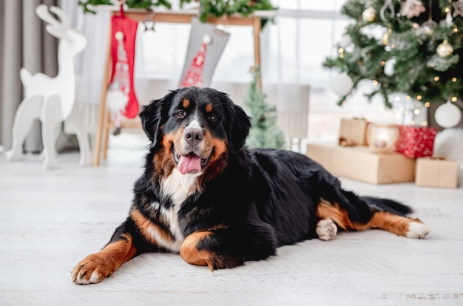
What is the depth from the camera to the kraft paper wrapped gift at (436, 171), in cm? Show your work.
Opposite edges: (415, 171), (457, 174)
True span parallel to the image plane ≈ 31.8 cm
Span in pixels = sqrt((457 - 415)^2 + (174 - 171)^2) = 42 px
Focal length ≈ 560 px
Depth = focal length * true span / span in pixels = 560 * 31.8 / 42 = 424.0 cm
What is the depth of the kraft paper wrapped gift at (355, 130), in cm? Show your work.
Opposite edges: (339, 132), (366, 132)
True span parallel to the image plane ≈ 23.0 cm
Span in pixels = 366 - 339 = 27 px
Depth = focal length * true span / span in pixels = 560 * 23.0 / 27 = 477.0 cm
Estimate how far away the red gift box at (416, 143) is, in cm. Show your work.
Opposite edges: (395, 142), (434, 142)
True span parallel to the image plane ≈ 29.1 cm
Span in pixels = 434 - 395 = 39 px
Depth = focal length * true span / span in pixels = 560 * 29.1 / 39 = 417.8 cm
